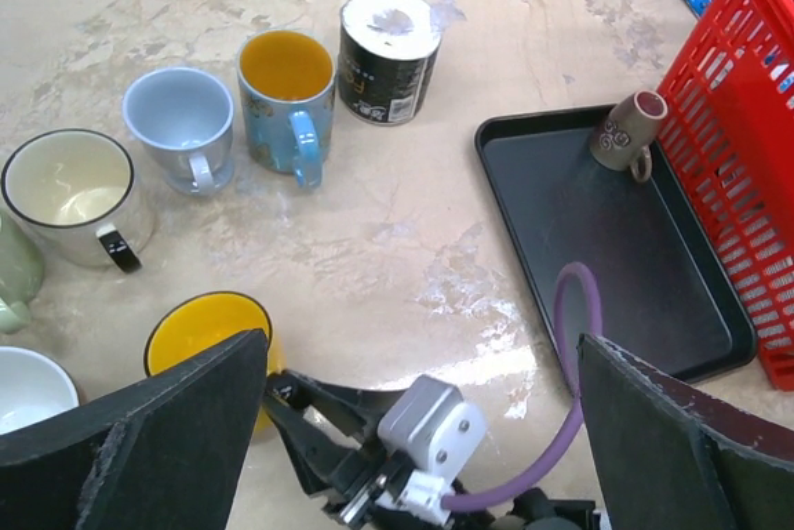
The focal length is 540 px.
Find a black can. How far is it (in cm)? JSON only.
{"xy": [390, 36], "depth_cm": 52.1}
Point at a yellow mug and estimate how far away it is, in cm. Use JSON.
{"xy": [207, 319], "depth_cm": 40.2}
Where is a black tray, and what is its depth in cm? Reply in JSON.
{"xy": [672, 307], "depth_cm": 59.6}
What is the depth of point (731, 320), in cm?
59.8
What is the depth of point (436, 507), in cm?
24.4
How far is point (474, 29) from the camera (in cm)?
70.5
